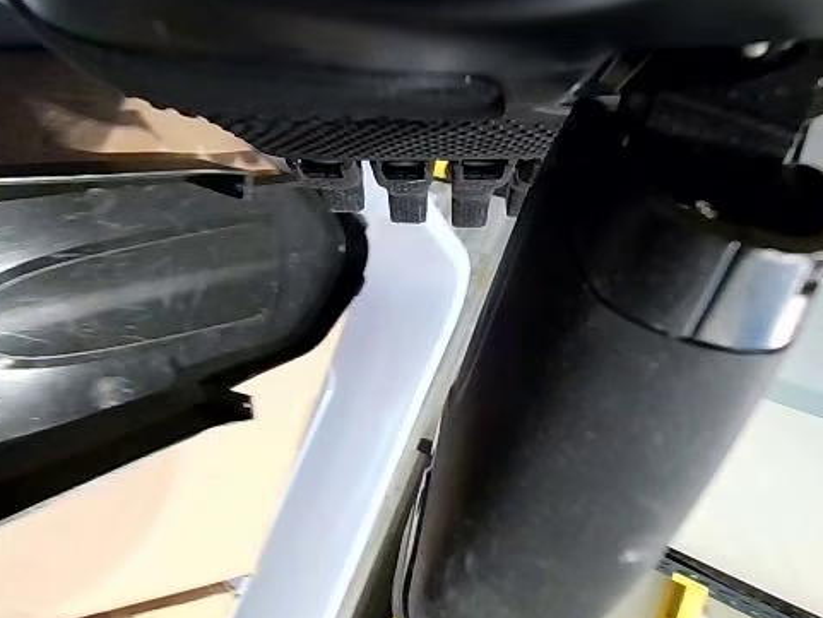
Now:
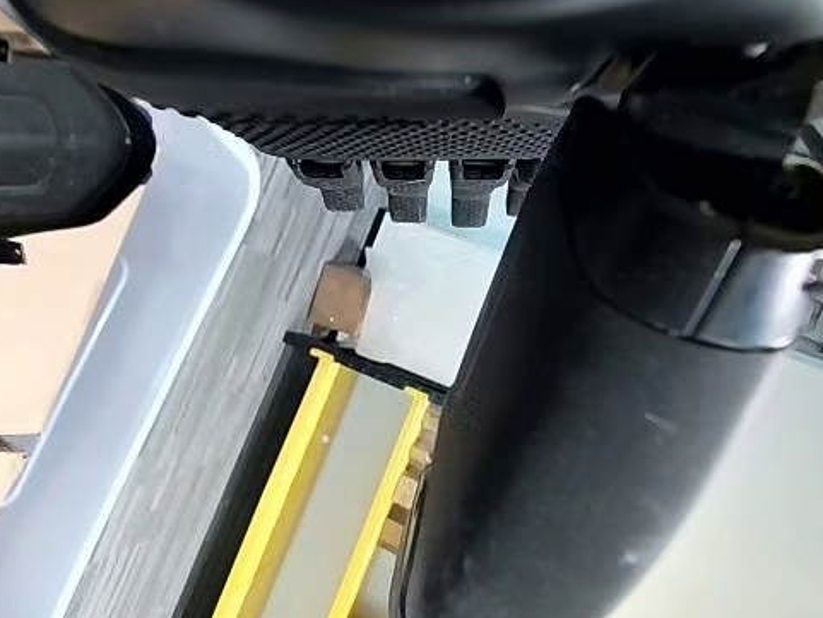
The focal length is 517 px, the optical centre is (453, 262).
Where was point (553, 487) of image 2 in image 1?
on the gripper
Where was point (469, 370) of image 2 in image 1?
on the gripper
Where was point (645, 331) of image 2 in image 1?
on the gripper
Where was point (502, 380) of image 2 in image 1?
on the gripper
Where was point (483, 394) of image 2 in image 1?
on the gripper
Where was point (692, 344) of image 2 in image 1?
on the gripper
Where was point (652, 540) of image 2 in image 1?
on the gripper
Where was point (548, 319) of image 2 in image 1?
on the gripper
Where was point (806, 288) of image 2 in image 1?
on the gripper
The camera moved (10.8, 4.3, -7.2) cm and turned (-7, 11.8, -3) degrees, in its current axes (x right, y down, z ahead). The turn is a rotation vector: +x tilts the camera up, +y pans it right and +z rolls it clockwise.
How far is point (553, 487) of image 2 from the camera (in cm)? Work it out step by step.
In image 1: it moves with the camera, so can't triangulate
Estimated depth ≈ 7.0 cm
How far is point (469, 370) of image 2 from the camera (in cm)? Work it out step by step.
In image 1: it moves with the camera, so can't triangulate
Estimated depth ≈ 7.7 cm
